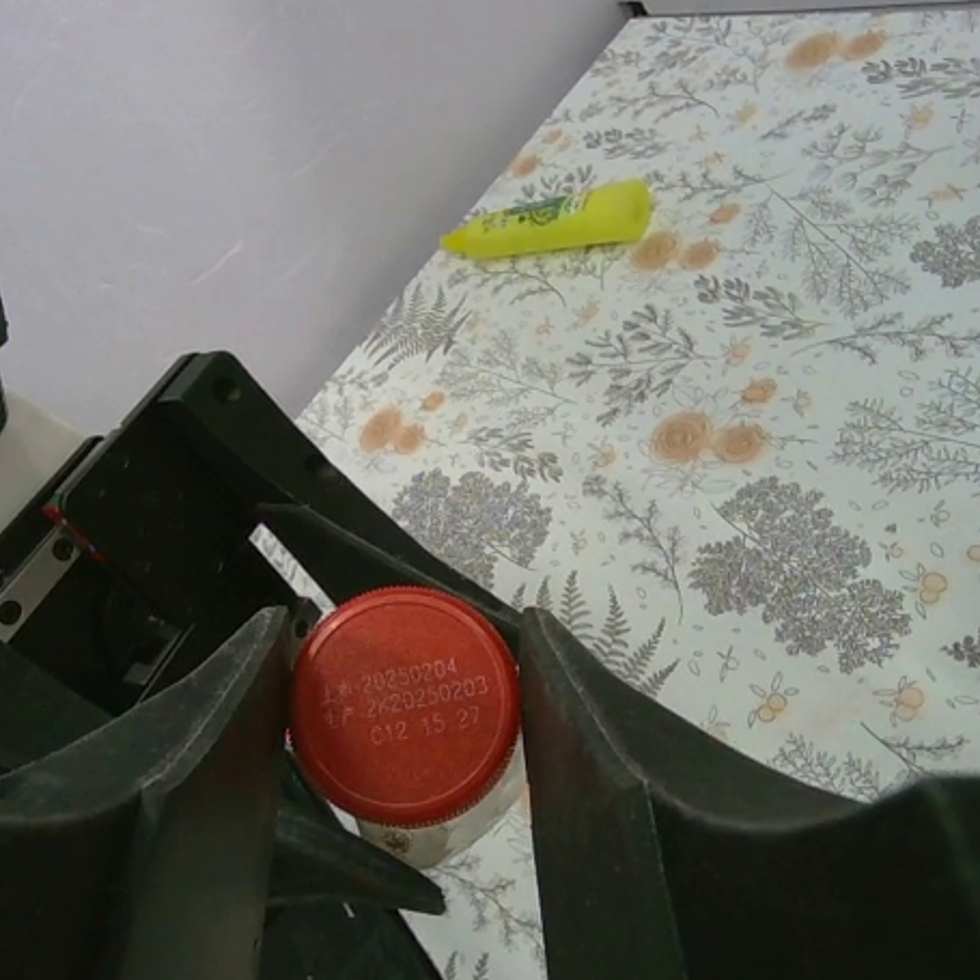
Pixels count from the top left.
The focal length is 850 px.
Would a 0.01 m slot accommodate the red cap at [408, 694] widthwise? No
